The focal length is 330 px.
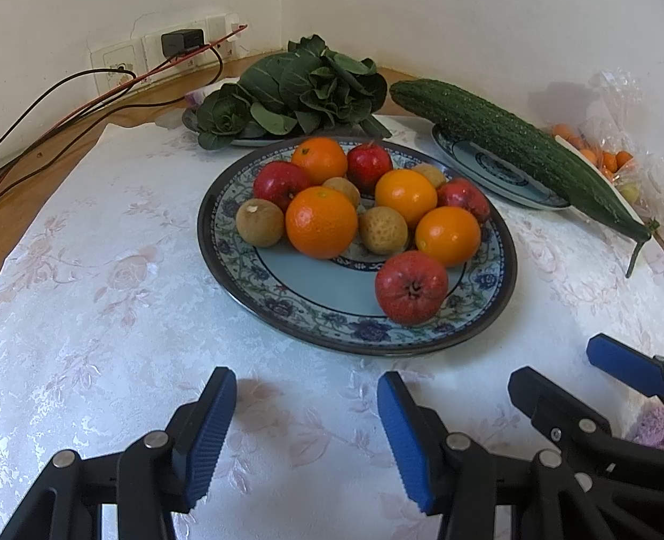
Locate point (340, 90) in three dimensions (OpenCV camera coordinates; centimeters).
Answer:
(1.0, -14.6, 23.7)

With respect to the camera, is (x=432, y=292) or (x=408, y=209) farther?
(x=408, y=209)

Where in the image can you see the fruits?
(374, 217)

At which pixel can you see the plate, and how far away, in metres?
(265, 297), 0.138 metres

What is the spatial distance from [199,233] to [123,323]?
0.190 feet

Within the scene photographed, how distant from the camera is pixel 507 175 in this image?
26.2 cm

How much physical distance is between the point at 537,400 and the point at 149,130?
379 mm

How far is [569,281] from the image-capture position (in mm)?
183

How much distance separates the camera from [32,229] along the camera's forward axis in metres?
0.172

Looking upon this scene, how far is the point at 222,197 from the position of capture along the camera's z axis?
177 millimetres

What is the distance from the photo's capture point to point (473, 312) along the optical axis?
5.56 inches

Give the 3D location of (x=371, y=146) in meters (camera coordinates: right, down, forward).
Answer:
(0.026, -0.078, 0.196)

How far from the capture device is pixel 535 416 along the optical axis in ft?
0.323

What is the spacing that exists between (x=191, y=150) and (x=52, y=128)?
0.240 meters

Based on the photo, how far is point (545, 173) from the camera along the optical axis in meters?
0.219

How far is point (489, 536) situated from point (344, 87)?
0.910ft

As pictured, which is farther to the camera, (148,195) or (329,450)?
(148,195)

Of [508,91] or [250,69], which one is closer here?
[250,69]

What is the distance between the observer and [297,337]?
0.380 ft
